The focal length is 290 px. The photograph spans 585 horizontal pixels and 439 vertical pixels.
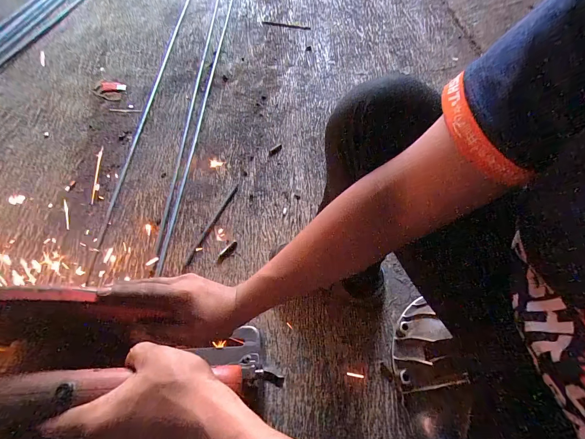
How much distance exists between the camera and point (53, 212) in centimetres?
79.1

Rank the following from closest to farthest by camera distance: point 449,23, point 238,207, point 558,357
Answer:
1. point 558,357
2. point 238,207
3. point 449,23

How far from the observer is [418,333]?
565 millimetres

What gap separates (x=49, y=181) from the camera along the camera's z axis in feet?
2.834

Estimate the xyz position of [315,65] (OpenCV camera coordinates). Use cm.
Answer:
(9.4, -62.9, 116.8)

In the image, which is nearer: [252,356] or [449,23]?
[252,356]

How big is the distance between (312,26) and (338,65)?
13.17 inches

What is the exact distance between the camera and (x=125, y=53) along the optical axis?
1249 millimetres

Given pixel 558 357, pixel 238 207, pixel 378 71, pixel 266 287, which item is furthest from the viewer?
pixel 378 71

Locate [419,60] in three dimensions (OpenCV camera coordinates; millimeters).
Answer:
(516, -648, 1167)

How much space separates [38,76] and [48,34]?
0.356 metres

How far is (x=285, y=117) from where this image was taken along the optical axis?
1.001 m

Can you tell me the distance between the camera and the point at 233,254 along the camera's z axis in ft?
2.419

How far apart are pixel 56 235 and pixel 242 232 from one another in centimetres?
48.1

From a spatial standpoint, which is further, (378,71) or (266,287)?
(378,71)

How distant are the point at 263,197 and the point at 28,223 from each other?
641mm

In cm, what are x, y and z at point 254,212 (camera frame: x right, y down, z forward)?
(-10.6, -2.0, 80.1)

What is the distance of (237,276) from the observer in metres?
0.704

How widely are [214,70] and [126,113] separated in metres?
0.369

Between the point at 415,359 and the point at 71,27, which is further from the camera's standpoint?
the point at 71,27

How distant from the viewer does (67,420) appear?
0.217 m

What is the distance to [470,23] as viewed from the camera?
51.92 inches

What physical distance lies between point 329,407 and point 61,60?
1.593m
